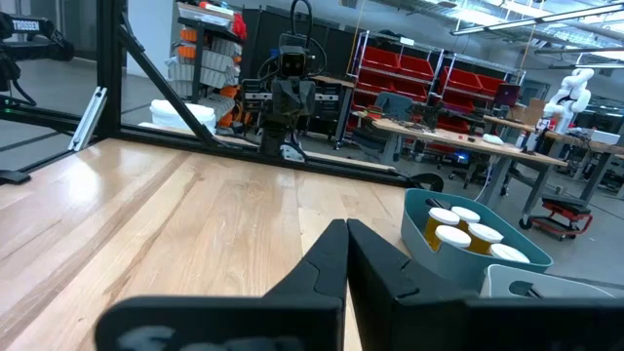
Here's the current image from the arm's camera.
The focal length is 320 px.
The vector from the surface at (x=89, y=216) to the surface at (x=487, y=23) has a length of 537.5 cm.
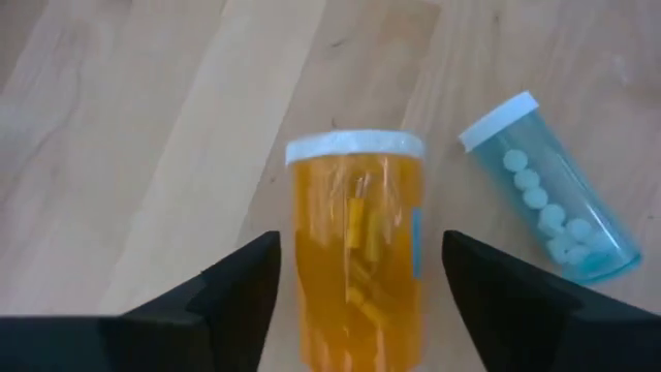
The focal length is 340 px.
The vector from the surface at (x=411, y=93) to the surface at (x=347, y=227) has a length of 7.3 cm.
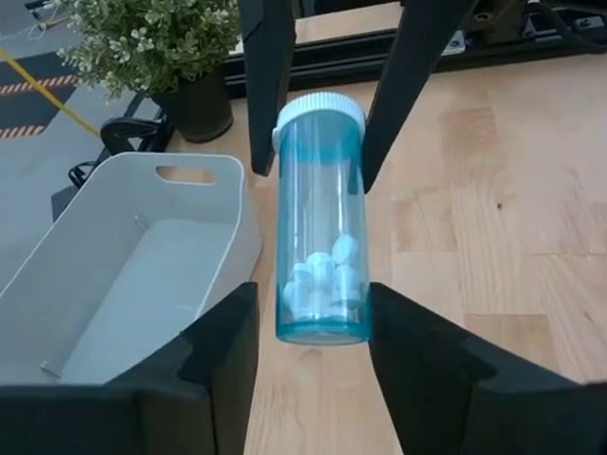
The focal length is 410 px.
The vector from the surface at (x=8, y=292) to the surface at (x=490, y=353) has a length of 30.3 cm.
